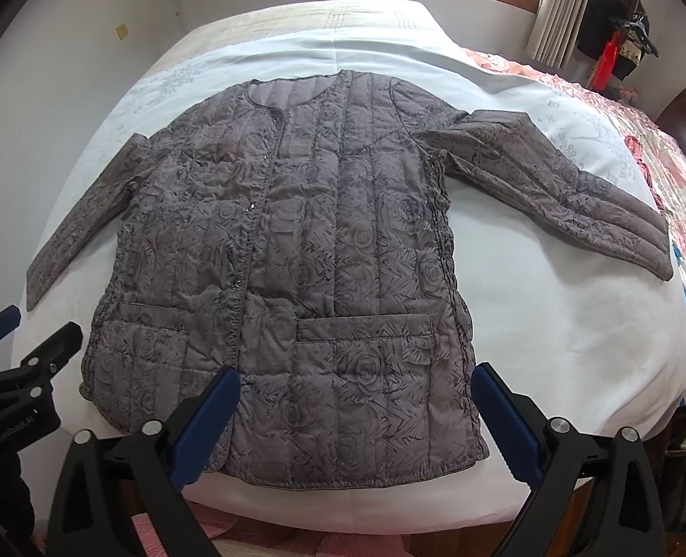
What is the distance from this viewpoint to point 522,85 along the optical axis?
1.283ft

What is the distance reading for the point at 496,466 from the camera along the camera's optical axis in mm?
190

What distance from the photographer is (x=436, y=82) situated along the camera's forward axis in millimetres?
402

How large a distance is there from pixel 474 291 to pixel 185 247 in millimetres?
301

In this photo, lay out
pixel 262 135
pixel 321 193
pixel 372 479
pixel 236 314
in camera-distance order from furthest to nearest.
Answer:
1. pixel 262 135
2. pixel 321 193
3. pixel 236 314
4. pixel 372 479

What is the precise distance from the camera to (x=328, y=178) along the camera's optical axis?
11.68 inches

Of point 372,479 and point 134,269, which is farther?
point 134,269

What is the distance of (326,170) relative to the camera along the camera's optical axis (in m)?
0.303

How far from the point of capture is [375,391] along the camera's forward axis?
21.1 cm

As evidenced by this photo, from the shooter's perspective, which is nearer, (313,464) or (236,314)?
(313,464)

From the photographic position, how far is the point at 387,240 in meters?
0.262

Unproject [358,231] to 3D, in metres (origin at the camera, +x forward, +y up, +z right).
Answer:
(0.267, 0.044, 0.014)

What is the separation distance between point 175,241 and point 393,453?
0.301 meters

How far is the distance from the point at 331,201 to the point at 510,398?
0.246 m

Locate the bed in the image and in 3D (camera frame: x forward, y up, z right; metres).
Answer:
(565,339), at (0.236, -0.065, 0.238)

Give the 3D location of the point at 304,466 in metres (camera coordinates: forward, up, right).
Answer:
(0.193, -0.150, -0.032)

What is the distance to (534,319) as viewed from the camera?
24.7cm

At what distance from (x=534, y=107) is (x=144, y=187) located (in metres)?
0.652

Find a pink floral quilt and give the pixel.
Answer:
(673, 162)
